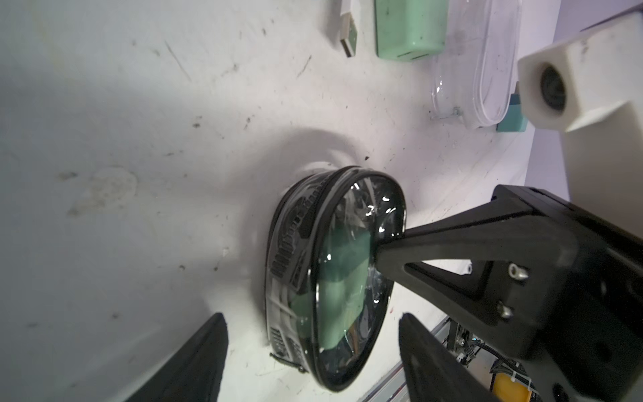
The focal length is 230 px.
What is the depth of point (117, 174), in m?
0.072
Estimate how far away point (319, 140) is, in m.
0.120
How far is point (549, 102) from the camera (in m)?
0.101
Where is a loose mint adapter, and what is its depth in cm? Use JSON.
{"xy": [410, 30], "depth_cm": 11.8}
